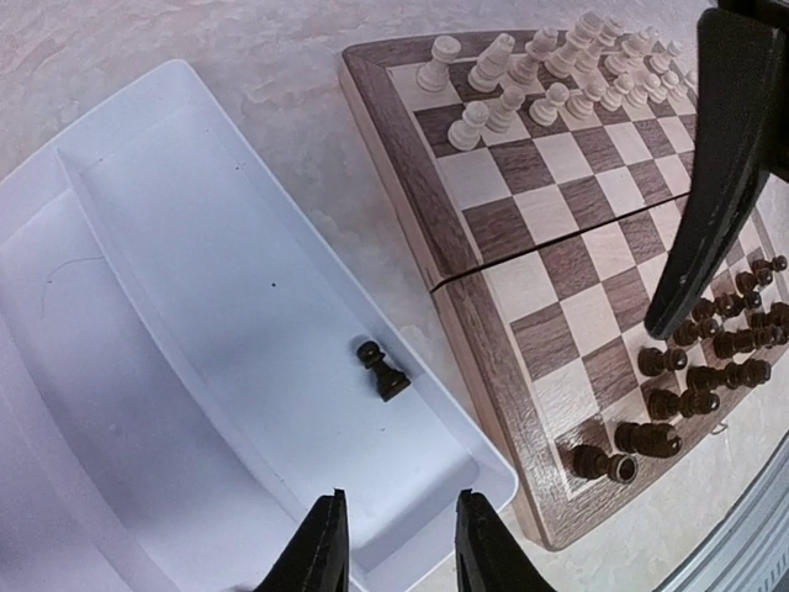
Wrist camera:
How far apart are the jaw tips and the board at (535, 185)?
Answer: 17.9 centimetres
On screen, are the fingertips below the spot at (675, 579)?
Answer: no
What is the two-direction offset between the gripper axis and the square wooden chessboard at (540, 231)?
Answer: 7.2 centimetres to the right, 2.4 centimetres up
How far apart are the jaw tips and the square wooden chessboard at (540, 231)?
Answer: 16.0 centimetres
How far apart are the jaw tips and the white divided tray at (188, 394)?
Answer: 13.2 centimetres
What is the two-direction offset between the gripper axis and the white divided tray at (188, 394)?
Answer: 9.7 centimetres to the left, 3.4 centimetres down
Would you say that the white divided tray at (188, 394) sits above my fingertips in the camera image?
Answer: yes
